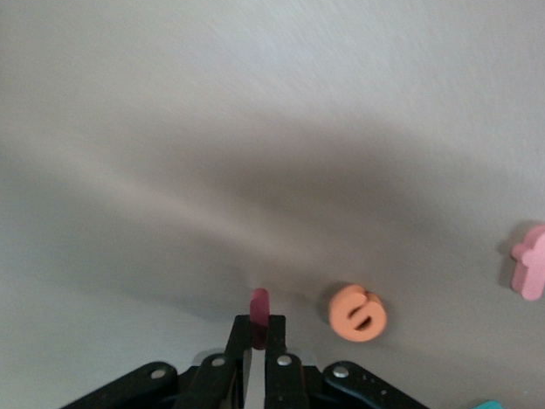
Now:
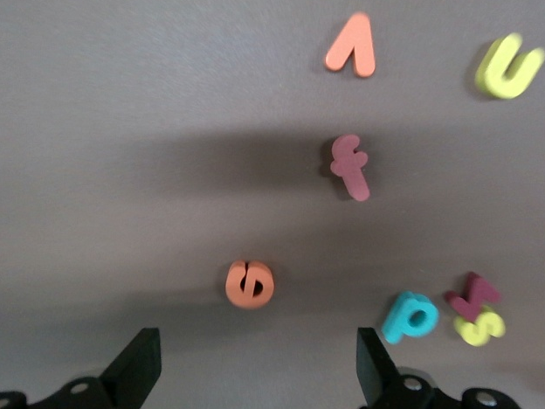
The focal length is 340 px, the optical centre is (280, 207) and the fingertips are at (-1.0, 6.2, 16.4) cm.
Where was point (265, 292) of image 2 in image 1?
[370, 332]
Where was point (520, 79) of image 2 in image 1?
out of view
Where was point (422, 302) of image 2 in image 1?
out of view
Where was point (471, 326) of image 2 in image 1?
out of view
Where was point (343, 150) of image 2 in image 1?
out of view
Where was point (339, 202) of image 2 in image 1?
[496, 286]
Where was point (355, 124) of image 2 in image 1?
out of view
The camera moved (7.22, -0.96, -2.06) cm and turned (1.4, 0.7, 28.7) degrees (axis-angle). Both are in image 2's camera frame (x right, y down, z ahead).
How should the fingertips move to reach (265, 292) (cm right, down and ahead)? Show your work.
Match in image 1: (370, 332)
Lens distortion: small
With the camera's turn undone = (370, 332) rotated by (-1.4, -0.7, -28.7) degrees = (417, 283)
Parallax in x = 417 - 265 = 152 px
Pixels from centre = 417 - 280 = 137 px
Depth = (focal length · move right - pixels from centre · move ahead) / parallax = (340 · 7.22 - 137 · (-2.06)) / 152 = (2454.8 - (-282.22)) / 152 = 2737.02 / 152 = 18.0 cm
Right of the camera = (x - centre x) · depth / focal length = (265 - 280) · 18.0 / 340 = -0.8 cm
Down from the camera = (y - centre y) · depth / focal length = (292 - 207) · 18.0 / 340 = 4.5 cm
Offset = (right, down, depth) - fingertips = (-0.8, 4.5, 18.0) - (-1.0, 6.2, 16.4) = (0.2, -1.7, 1.6) cm
Between the fingers? no
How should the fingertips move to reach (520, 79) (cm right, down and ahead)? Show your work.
Match in image 1: out of view, so can't triangulate
Depth by eye ≈ 15.7 cm
Right of the camera ≈ 11.3 cm
Down from the camera ≈ -6.0 cm
Offset = (right, down, depth) - fingertips = (11.3, -6.0, 15.7) - (-1.0, 6.2, 16.4) = (12.3, -12.2, -0.7) cm
Between the fingers? no
